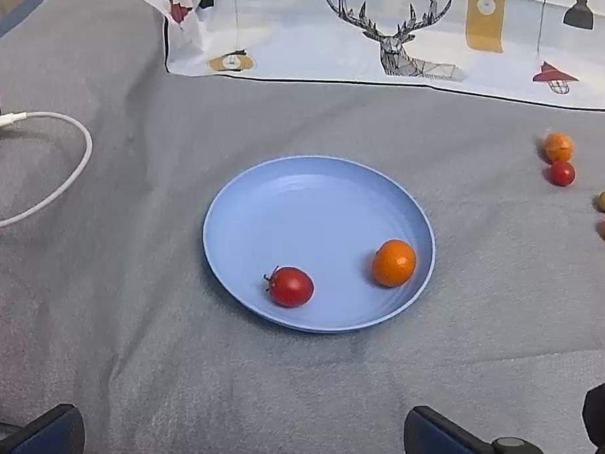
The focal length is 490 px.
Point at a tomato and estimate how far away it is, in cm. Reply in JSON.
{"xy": [292, 286], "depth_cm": 37.8}
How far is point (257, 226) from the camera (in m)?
0.436
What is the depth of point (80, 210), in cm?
36.2
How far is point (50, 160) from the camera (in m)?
0.323
